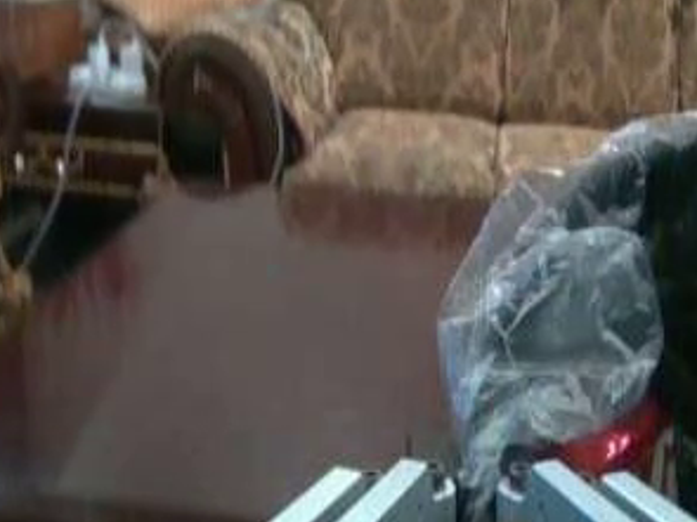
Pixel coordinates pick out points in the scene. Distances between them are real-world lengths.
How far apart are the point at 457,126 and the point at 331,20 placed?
47.7cm

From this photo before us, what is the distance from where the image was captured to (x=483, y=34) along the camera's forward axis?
7.510ft

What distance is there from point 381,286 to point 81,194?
4.198 feet

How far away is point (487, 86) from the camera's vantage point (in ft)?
7.53

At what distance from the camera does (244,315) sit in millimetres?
1061

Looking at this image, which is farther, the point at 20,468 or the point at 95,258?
the point at 95,258

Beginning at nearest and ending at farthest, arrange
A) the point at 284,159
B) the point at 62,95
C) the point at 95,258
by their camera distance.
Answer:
the point at 95,258, the point at 284,159, the point at 62,95

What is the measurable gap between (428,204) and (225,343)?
0.56 metres

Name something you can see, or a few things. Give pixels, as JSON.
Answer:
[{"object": "clear liner", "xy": [549, 308]}]

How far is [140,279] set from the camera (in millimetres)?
1139

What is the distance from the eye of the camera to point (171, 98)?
1.92 m

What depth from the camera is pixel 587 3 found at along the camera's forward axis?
2.22 metres

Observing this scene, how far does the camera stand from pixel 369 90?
7.695 feet

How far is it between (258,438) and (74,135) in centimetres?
147.4

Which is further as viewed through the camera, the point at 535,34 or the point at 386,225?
the point at 535,34

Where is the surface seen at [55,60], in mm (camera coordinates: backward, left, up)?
(-2185, 805, 422)

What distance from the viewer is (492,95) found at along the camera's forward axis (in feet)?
7.53

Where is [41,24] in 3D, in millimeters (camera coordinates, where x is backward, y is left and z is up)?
(-2126, 822, 483)
